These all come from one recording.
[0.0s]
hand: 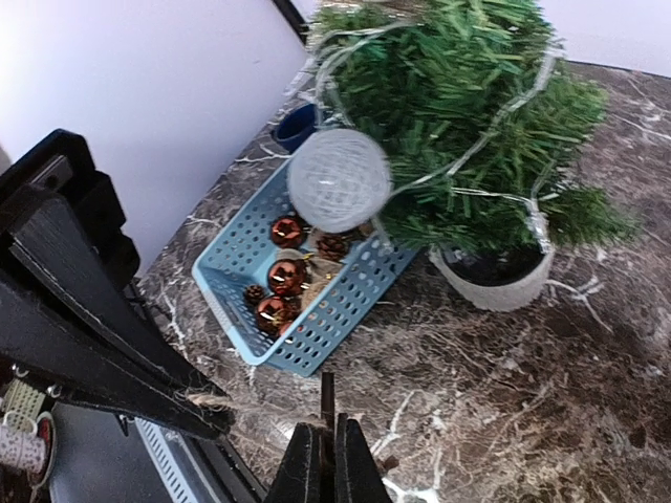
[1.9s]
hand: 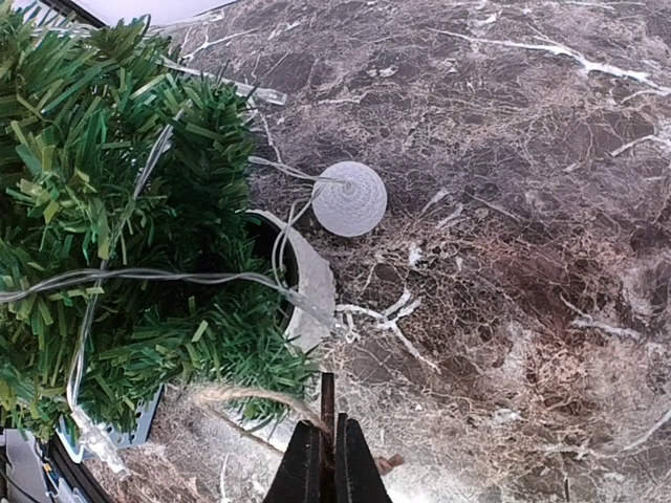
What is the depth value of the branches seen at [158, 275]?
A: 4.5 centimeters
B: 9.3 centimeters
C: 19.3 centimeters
B
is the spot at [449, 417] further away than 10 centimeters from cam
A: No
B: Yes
B
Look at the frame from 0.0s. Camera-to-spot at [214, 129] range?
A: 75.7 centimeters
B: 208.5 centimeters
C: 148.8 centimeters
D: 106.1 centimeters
A
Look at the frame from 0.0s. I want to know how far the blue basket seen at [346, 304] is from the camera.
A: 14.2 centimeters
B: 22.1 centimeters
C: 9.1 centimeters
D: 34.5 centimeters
D
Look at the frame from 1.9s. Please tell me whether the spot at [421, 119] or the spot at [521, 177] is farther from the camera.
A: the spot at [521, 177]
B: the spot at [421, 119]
B
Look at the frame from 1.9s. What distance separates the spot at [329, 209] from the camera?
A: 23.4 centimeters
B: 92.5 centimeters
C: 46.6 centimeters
A
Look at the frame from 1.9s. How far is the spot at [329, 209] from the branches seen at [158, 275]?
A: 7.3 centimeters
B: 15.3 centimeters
B
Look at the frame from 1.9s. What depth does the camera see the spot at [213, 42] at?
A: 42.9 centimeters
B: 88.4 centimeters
A
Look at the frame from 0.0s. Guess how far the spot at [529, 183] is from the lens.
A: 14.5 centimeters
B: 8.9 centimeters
A
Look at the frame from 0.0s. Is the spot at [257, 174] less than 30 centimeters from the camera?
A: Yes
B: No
B
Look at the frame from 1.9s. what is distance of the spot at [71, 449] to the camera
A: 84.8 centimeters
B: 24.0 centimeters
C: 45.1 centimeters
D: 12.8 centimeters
B
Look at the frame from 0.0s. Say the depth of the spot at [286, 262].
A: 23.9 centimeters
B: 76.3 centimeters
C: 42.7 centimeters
C
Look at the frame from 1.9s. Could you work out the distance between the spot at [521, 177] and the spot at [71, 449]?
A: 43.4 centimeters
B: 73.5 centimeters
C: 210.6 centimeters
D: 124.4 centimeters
A
